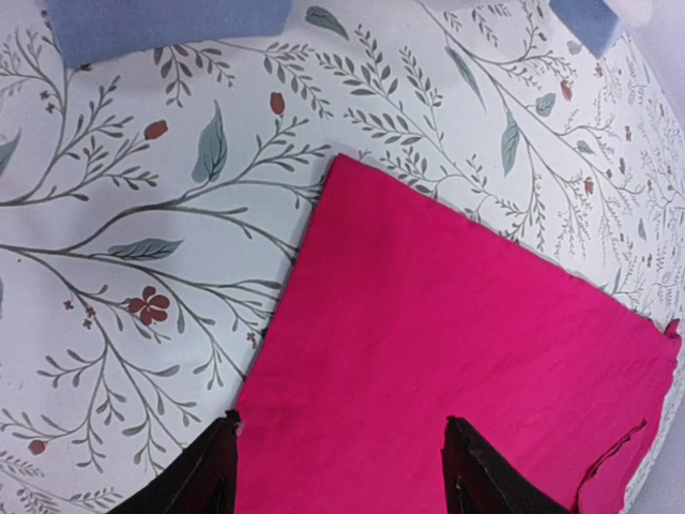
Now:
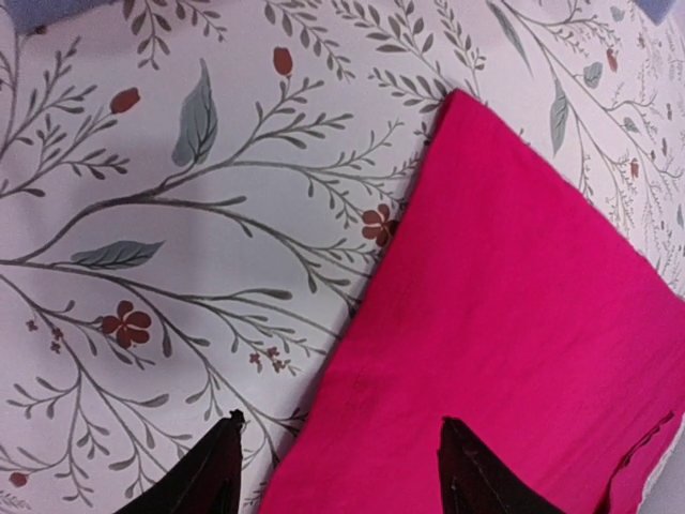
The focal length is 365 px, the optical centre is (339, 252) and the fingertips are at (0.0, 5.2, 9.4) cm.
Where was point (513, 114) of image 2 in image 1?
[466, 141]
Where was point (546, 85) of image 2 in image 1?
[498, 115]
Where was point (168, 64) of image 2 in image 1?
[190, 103]
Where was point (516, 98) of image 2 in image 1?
[469, 129]
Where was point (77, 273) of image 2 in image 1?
[112, 263]
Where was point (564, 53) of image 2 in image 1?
[517, 87]
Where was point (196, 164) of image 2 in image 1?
[210, 181]
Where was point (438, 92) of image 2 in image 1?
[400, 126]
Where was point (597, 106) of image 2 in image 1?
[549, 132]
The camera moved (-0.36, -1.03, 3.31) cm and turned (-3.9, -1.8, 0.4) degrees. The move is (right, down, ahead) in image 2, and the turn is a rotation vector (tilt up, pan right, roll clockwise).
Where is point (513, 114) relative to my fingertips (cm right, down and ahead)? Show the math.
In image 1: (466, 141)
Lens distortion: too large to triangulate
Estimated depth: about 14.0 cm
Right of the camera: about 7.6 cm
Down from the camera: about -6.1 cm
Offset = (right, down, depth) - fingertips = (7.6, -6.1, 14.0) - (0.0, 5.2, 9.4) = (7.6, -11.3, 4.6) cm
Between the fingers? no
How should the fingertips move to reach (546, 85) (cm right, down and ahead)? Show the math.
In image 1: (498, 115)
Lens distortion: too large to triangulate
Estimated depth: about 14.5 cm
Right of the camera: about 10.1 cm
Down from the camera: about -8.1 cm
Offset = (right, down, depth) - fingertips = (10.1, -8.1, 14.5) - (0.0, 5.2, 9.4) = (10.1, -13.3, 5.1) cm
Between the fingers? no
